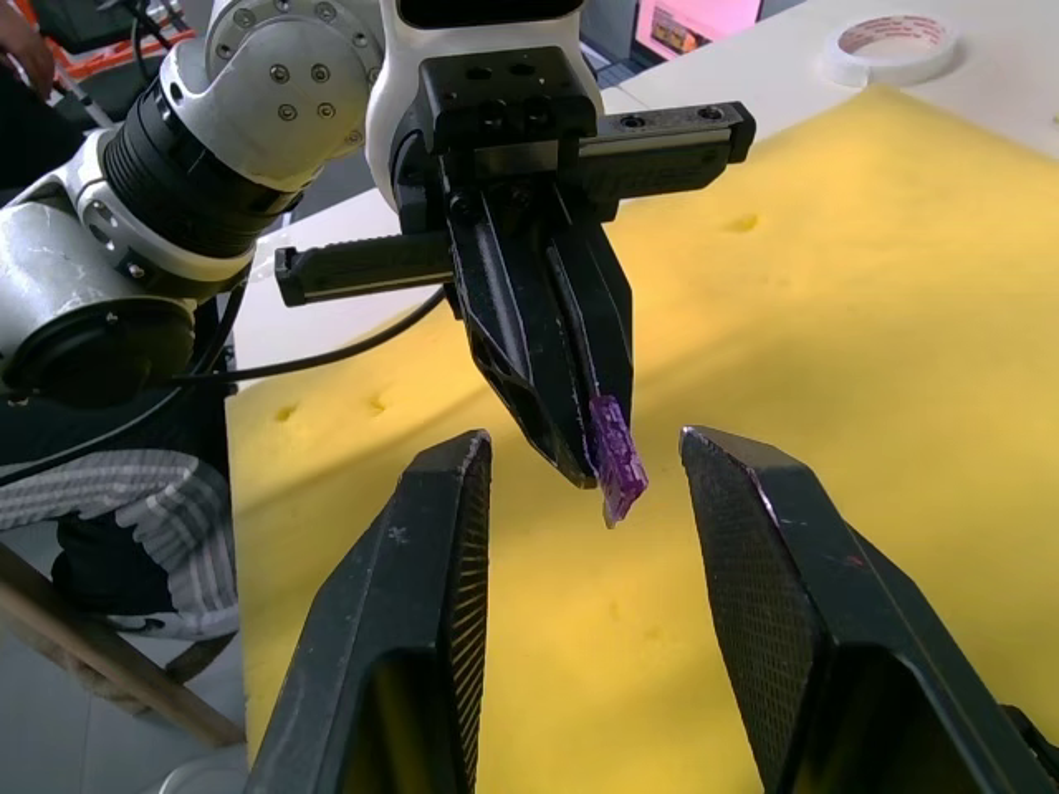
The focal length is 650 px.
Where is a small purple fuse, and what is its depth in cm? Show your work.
Location: (619, 467)
Edge pixels: (609, 396), (628, 513)
Apparent size = √((628 - 609)² + (513 - 396)²) = 119 px
Real size ≈ 2.0 cm
Distance from the camera = focal length · real size / apparent size = 650 · 2.0 / 119 = 10.9 cm
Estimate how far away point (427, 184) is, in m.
0.155
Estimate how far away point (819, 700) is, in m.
0.061
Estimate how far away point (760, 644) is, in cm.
7.1
